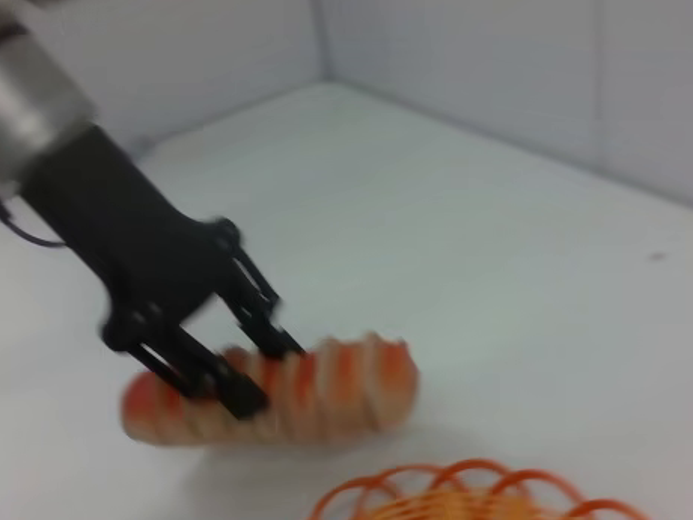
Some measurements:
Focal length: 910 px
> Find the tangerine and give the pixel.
not in view
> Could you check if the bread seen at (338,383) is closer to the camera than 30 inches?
yes
